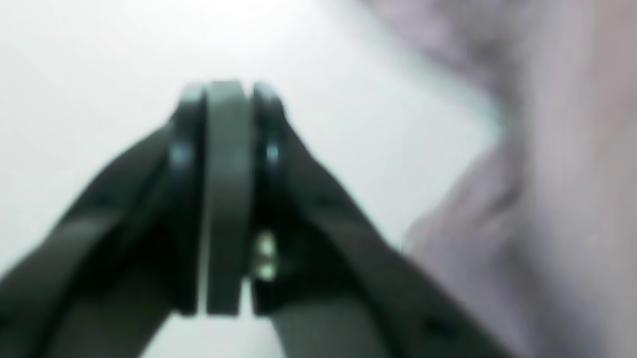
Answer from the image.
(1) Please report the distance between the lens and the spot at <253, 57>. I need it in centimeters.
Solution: ~20.9 centimeters
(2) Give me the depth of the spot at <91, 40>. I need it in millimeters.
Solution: ~212 millimeters
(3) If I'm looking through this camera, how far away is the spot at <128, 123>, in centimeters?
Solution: ~21.3 centimeters
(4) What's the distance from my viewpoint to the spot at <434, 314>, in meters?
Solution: ~0.071 meters
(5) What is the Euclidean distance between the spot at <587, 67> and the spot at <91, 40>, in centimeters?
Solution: ~18.0 centimeters
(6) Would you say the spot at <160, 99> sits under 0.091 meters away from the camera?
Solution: no
